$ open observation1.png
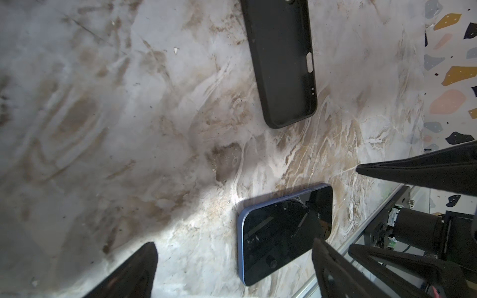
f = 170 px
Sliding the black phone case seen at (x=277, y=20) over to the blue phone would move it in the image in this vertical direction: down.
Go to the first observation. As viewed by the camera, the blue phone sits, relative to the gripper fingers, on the right.
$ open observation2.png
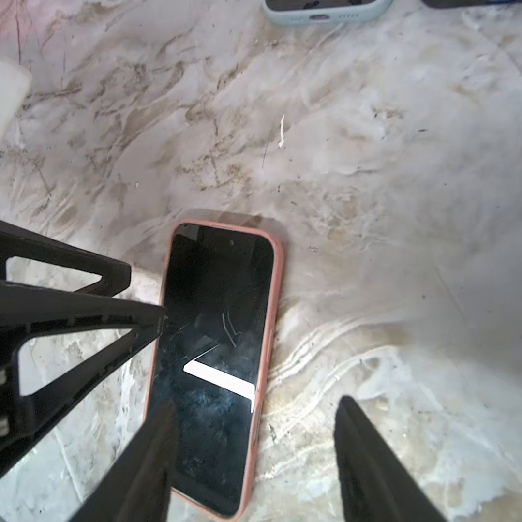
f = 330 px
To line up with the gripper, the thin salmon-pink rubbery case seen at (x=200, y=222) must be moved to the right in this image.
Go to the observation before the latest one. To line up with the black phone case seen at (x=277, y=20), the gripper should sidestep right.
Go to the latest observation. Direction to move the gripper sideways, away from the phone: right.
